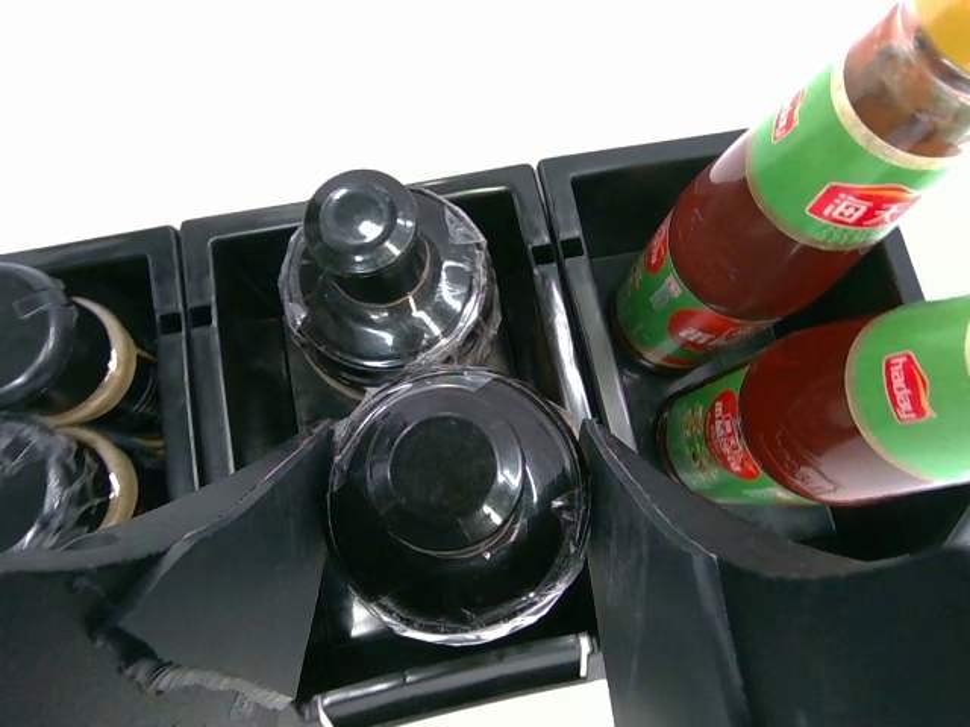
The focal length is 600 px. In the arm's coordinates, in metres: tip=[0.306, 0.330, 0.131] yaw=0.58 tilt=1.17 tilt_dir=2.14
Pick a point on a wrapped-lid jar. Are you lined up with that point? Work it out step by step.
Wrapped-lid jar: pixel (388, 294)
Going straight down, the gripper lands at: (460, 438)
Gap right in the picture ~ -0.016 m
Gap up in the picture ~ 0.030 m
Picture right, in the arm's axes = (cos(yaw), sin(yaw)) = (cos(0.58), sin(0.58)) = (0.836, 0.548)
Picture up, in the arm's axes = (-sin(yaw), cos(yaw)) = (-0.548, 0.836)
Move = gap right * picture right + gap up * picture up = -0.016 * (0.836, 0.548) + 0.030 * (-0.548, 0.836) = (-0.030, 0.016) m
Target = tip + move = (0.306, 0.330) + (-0.030, 0.016) = (0.276, 0.346) m
Length of the move = sqrt((-0.030)**2 + 0.016**2) = 0.034 m
Lined up (within 0.02 m)? 0.034 >= 0.02, so no
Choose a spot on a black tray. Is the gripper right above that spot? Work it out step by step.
Black tray: pixel (123, 271)
Going straight down, the gripper lands at: (460, 438)
Gap right in the picture ~ -0.111 m
Gap up in the picture ~ 0.058 m
Picture right, in the arm's axes = (cos(yaw), sin(yaw)) = (cos(0.58), sin(0.58)) = (0.836, 0.548)
Picture up, in the arm's axes = (-sin(yaw), cos(yaw)) = (-0.548, 0.836)
Move = gap right * picture right + gap up * picture up = -0.111 * (0.836, 0.548) + 0.058 * (-0.548, 0.836) = (-0.125, -0.012) m
Target = tip + move = (0.306, 0.330) + (-0.125, -0.012) = (0.181, 0.318) m
Length of the move = sqrt((-0.125)**2 + (-0.012)**2) = 0.126 m
Lined up (within 0.02 m)? 0.126 >= 0.02, so no
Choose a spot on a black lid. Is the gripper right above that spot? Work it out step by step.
Black lid: pixel (38, 317)
Going straight down, the gripper lands at: (460, 438)
Gap right in the picture ~ -0.111 m
Gap up in the picture ~ 0.030 m
Picture right, in the arm's axes = (cos(yaw), sin(yaw)) = (cos(0.58), sin(0.58)) = (0.836, 0.548)
Picture up, in the arm's axes = (-sin(yaw), cos(yaw)) = (-0.548, 0.836)
Move = gap right * picture right + gap up * picture up = -0.111 * (0.836, 0.548) + 0.030 * (-0.548, 0.836) = (-0.109, -0.036) m
Target = tip + move = (0.306, 0.330) + (-0.109, -0.036) = (0.197, 0.294) m
Length of the move = sqrt((-0.109)**2 + (-0.036)**2) = 0.115 m
Lined up (within 0.02 m)? 0.115 >= 0.02, so no
